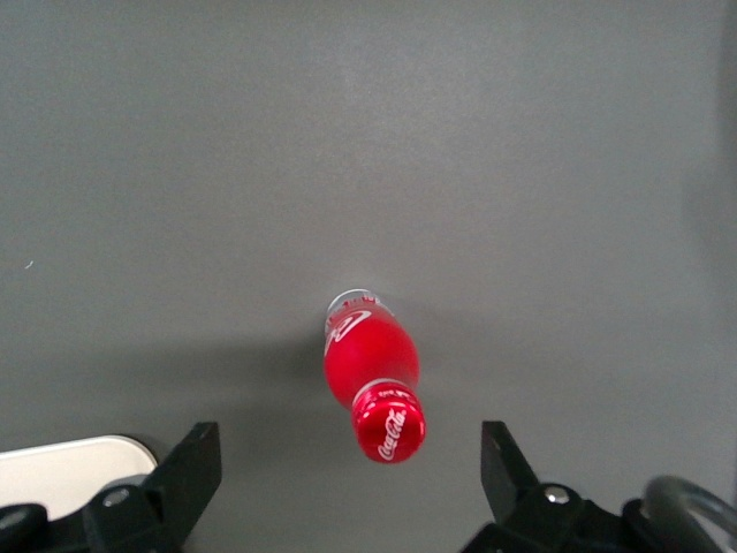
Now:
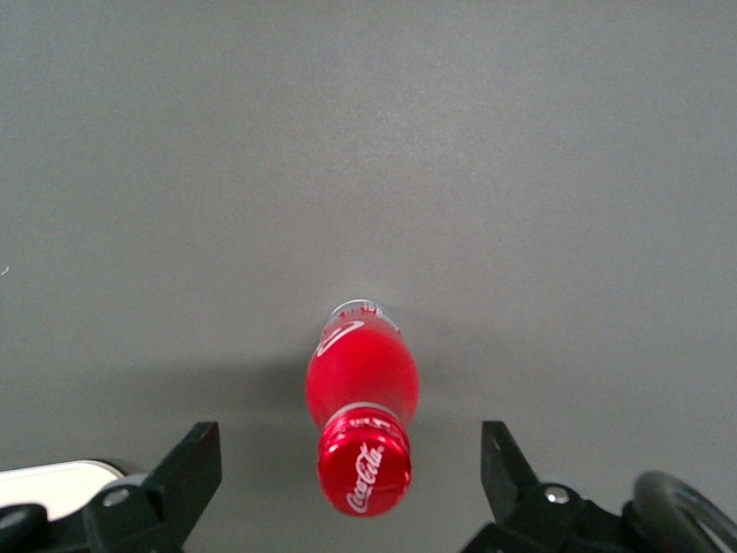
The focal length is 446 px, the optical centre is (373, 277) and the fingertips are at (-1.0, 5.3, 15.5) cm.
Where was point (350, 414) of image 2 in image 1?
[375, 388]
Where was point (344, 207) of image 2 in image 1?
[344, 207]
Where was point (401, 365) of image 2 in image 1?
[406, 349]
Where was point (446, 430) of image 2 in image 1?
[435, 402]
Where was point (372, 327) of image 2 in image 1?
[379, 316]
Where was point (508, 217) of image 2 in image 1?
[488, 216]
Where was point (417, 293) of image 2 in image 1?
[409, 283]
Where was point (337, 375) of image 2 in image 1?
[357, 357]
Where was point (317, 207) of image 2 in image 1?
[319, 207]
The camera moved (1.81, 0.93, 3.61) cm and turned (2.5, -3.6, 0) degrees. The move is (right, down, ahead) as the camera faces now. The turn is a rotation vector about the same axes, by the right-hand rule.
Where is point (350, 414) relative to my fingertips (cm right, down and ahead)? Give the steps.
In image 1: (375, 388)
Lens distortion: small
Corrected for the turn = (375, 388) rotated by (-2.5, 3.6, 0) degrees = (403, 409)
Parallax in x = 403 − 350 = 53 px
Pixels from centre = 403 − 373 = 30 px
Depth = (focal length × move right − pixels from centre × move ahead) / parallax = (446 × 1.81 − 30 × 3.61) / 53 = (807.26 − 108.3) / 53 = 698.96 / 53 = 13.2 cm
Right of the camera = (x − centre x) × depth / focal length = (350 − 373) × 13.2 / 446 = -0.7 cm
Down from the camera = (y − centre y) × depth / focal length = (414 − 277) × 13.2 / 446 = 4.1 cm
Offset = (right, down, depth) − fingertips = (-0.7, 4.1, 13.2) − (-1.0, 5.3, 15.5) = (0.3, -1.2, -2.3) cm
Would the fingertips close on that exact spot? maybe
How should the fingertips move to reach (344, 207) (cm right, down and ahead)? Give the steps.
In image 1: (344, 207)
Lens distortion: small
Corrected for the turn = (344, 207) rotated by (-2.5, 3.6, 0) degrees = (372, 227)
Parallax in x = 372 − 344 = 28 px
Pixels from centre = 372 − 373 = -1 px
Depth = (focal length × move right − pixels from centre × move ahead) / parallax = (446 × 1.81 − (-1) × 3.61) / 28 = (807.26 − (-3.61)) / 28 = 810.87 / 28 = 29.0 cm
Right of the camera = (x − centre x) × depth / focal length = (344 − 373) × 29.0 / 446 = -1.9 cm
Down from the camera = (y − centre y) × depth / focal length = (207 − 277) × 29.0 / 446 = -4.6 cm
Offset = (right, down, depth) − fingertips = (-1.9, -4.6, 29.0) − (-1.0, 5.3, 15.5) = (-0.9, -9.9, 13.5) cm
Would the fingertips close on that exact spot? no
